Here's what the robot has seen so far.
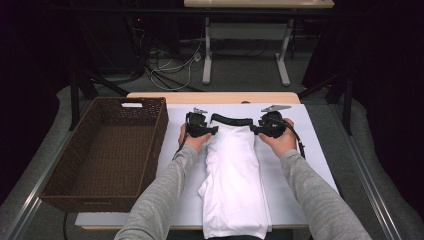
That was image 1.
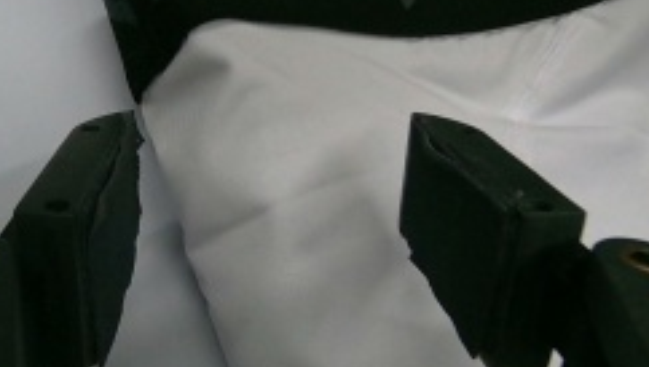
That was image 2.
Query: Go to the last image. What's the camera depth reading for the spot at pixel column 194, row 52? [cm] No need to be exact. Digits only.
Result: 10
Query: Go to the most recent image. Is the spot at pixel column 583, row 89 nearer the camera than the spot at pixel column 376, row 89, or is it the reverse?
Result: spot at pixel column 376, row 89
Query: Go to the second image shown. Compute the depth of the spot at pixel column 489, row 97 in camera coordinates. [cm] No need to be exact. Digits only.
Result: 16
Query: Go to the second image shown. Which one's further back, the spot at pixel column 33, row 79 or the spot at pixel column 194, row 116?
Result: spot at pixel column 33, row 79
